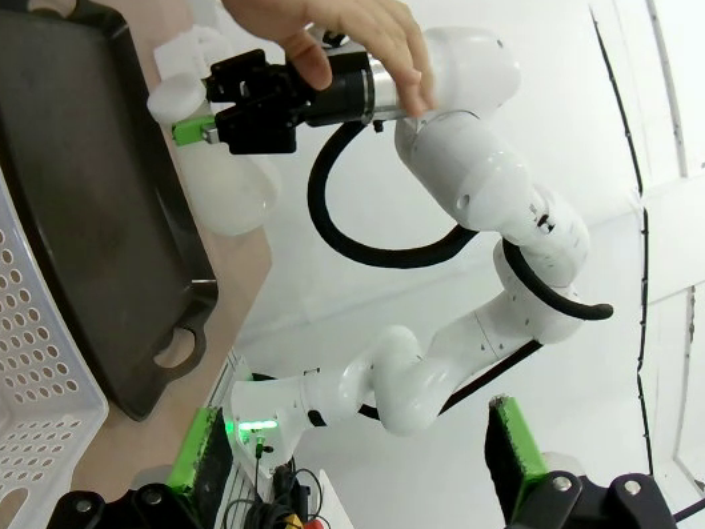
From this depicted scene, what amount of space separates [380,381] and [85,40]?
2.177ft

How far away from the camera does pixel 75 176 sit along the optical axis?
0.409 meters

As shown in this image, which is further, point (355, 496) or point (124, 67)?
point (355, 496)

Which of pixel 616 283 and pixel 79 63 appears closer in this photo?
pixel 79 63

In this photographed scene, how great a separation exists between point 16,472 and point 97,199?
1.012ft

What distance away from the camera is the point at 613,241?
134.5 centimetres

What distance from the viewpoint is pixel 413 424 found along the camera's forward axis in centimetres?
74.3

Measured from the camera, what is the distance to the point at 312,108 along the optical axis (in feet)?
1.298

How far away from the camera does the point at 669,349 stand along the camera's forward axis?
1484 mm

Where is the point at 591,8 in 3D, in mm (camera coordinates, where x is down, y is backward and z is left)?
(-716, -1113, -676)

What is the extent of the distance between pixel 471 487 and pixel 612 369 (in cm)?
64.8

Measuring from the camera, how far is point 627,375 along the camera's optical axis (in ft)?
4.977

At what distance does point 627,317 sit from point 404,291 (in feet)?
2.619

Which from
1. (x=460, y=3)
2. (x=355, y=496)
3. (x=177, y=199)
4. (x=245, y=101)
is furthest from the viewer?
(x=355, y=496)

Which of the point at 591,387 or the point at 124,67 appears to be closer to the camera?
the point at 124,67

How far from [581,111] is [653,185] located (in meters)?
0.344

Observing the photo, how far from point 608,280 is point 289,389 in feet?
3.628

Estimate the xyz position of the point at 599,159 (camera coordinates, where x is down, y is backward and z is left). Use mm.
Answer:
(-306, -1263, -719)

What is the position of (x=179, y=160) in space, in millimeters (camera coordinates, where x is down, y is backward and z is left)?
(-142, -619, 235)

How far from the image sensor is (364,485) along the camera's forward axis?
1.554m

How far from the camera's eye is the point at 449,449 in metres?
1.500

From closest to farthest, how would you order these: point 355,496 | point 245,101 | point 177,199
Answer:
point 245,101
point 177,199
point 355,496

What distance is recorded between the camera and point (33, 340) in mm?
245
